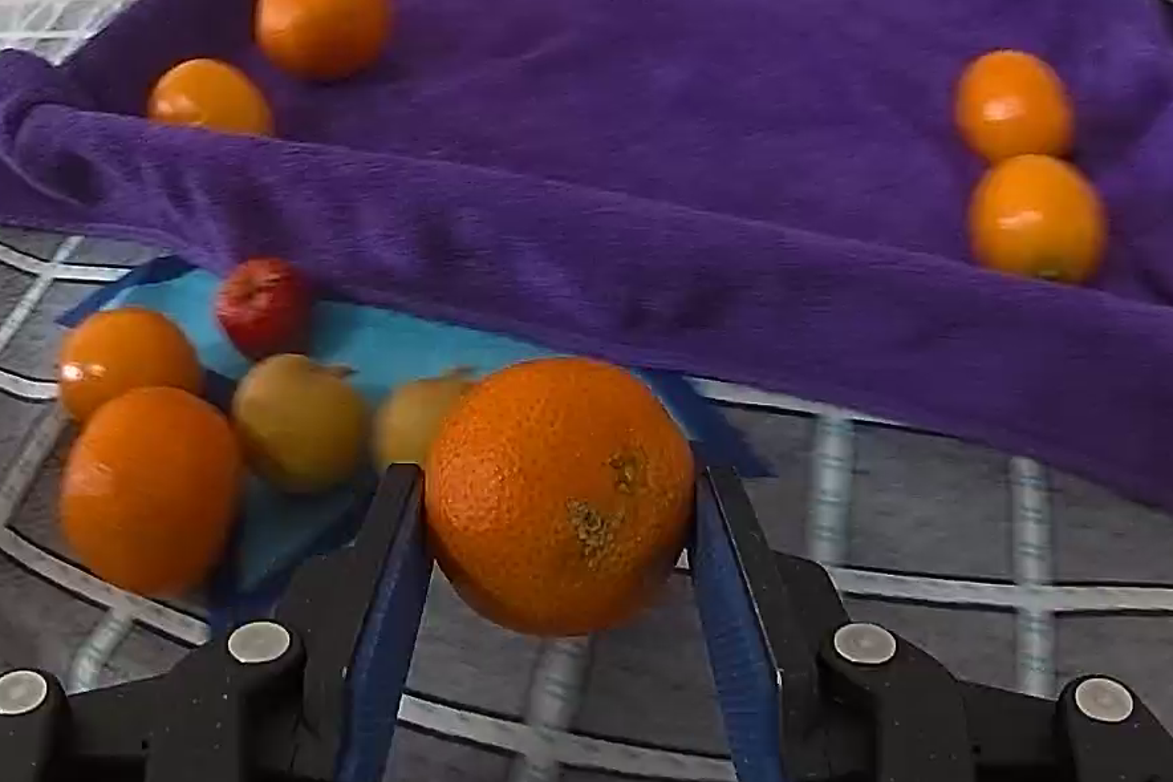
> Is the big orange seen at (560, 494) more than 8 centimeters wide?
No
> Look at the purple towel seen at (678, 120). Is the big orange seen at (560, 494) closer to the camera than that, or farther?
closer
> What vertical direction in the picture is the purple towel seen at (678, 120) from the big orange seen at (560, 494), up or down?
up
